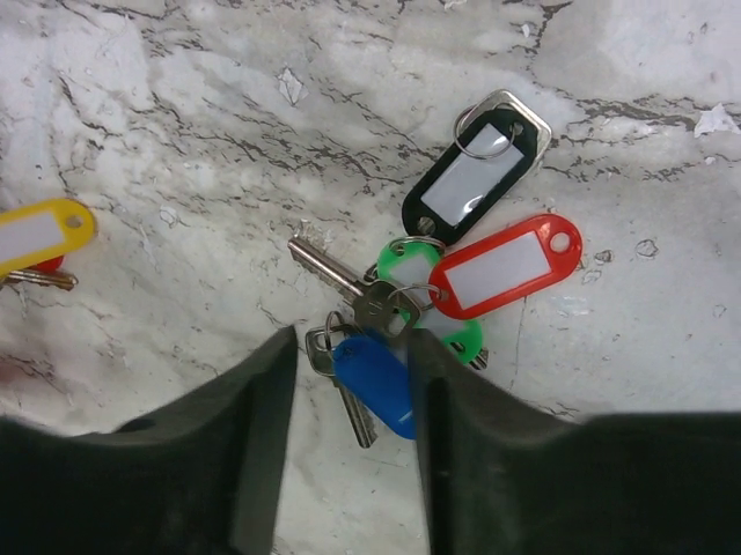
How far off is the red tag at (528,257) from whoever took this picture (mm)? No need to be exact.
139
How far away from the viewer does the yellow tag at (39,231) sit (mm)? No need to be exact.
171
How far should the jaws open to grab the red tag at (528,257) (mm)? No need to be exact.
21
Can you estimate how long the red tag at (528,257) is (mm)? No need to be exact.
49
